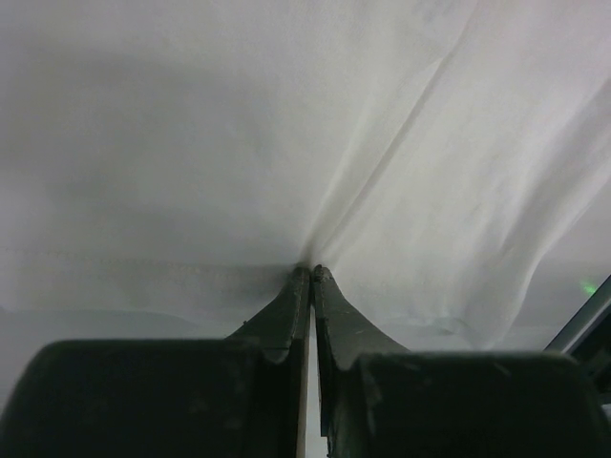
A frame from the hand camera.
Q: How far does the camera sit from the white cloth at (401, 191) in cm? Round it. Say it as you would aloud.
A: fourteen centimetres
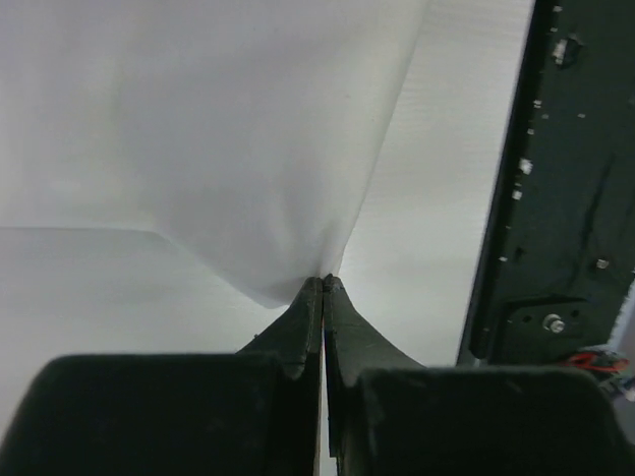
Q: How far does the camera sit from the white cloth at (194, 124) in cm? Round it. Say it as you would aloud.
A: nineteen centimetres
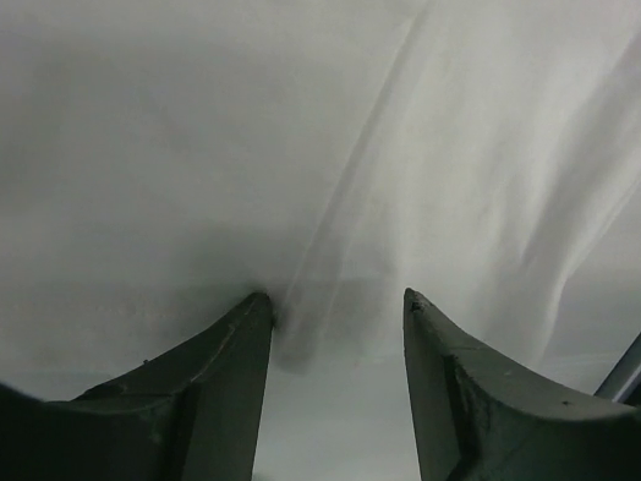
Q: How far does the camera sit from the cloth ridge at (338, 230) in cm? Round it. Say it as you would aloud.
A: fifteen centimetres
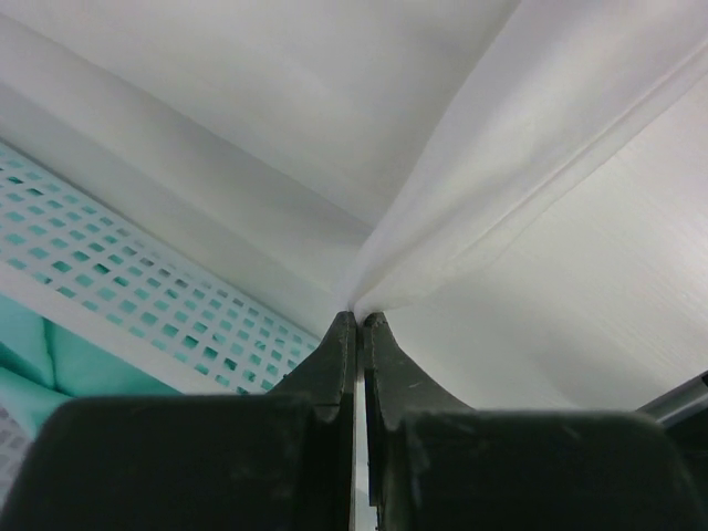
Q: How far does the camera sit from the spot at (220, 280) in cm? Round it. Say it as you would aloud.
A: twenty-seven centimetres
